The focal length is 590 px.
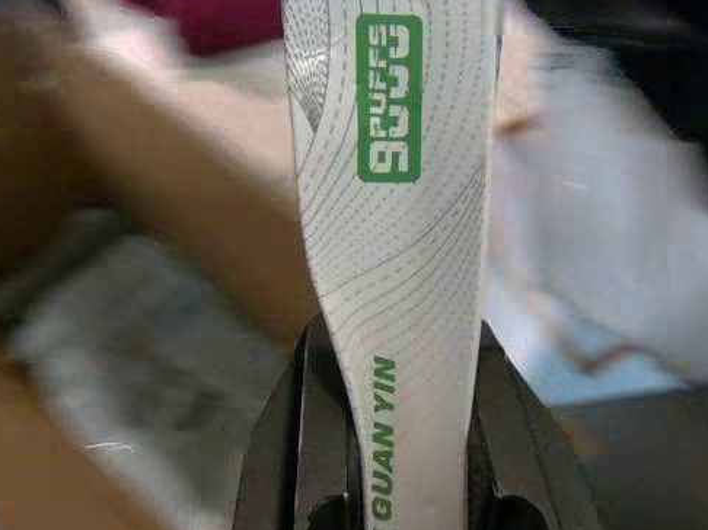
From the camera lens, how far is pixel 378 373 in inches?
2.69

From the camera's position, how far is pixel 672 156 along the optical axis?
1.457 ft

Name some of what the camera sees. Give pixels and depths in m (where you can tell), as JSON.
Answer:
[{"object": "flat white packet", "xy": [398, 115], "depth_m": 0.063}, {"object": "open cardboard box", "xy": [6, 188]}]

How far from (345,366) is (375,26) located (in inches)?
1.49

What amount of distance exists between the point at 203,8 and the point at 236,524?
890 mm

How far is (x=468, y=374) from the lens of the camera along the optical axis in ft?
0.224

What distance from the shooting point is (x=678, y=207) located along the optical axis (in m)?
0.458

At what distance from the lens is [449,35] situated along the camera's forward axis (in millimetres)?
62

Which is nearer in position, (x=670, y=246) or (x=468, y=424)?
(x=468, y=424)

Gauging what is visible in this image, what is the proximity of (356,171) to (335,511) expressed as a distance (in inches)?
1.47

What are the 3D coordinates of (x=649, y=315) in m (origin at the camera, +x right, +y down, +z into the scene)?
(0.263, 0.044, 0.532)

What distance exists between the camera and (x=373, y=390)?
0.069m

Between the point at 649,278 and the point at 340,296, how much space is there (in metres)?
0.515

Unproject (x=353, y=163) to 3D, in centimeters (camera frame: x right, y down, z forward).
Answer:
(0.0, -1.1, 6.4)

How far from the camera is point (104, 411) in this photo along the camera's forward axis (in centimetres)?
48.7

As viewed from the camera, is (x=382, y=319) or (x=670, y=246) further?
(x=670, y=246)

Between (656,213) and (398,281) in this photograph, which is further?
(656,213)

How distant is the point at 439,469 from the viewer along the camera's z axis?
0.233 ft
